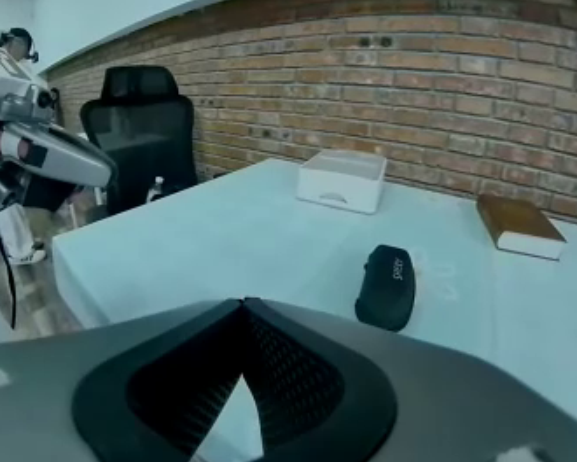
Input: depth check: the spot at (170, 251) beyond the spot at (23, 121)? Reply YES or NO.
Output: YES
Input: What's the length of the vector from the spot at (476, 186) to the spot at (170, 251) in centimetres? Leave out the unit.
Output: 86.2
Input: Looking at this photo, what's the depth of the spot at (112, 146) in centimetres? Leave out the unit.
Output: 90.9
Input: Does the camera see the spot at (403, 224) from a shorter distance than the spot at (284, 196)? Reply YES or NO.
Output: YES
Input: Distance of the spot at (25, 308) from the lens in centimetres? Leave out the unit.
Output: 101.4
Input: What's the distance to the spot at (476, 186) from the camera position in centimetres? Leave out the unit.
Output: 74.8
Input: Find the distance between the spot at (25, 308) and the spot at (23, 121). [centimetres] Leave out the unit.
Output: 150.8
